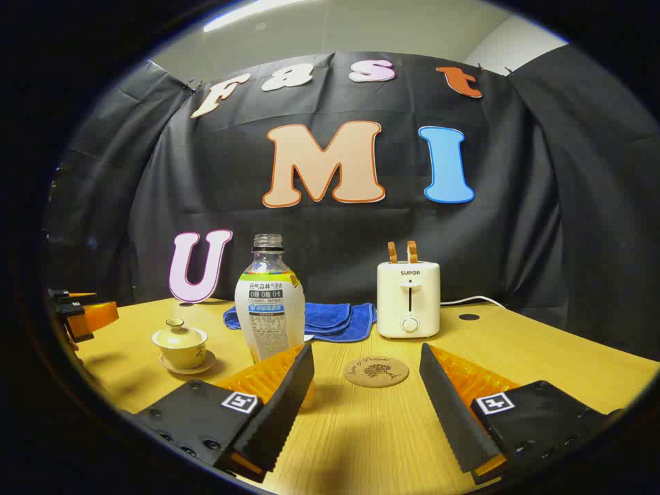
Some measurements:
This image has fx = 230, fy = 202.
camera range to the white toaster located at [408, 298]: 38 centimetres
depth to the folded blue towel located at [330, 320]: 48 centimetres
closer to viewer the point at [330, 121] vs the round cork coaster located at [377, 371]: The round cork coaster located at [377, 371]
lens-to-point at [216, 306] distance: 65 centimetres
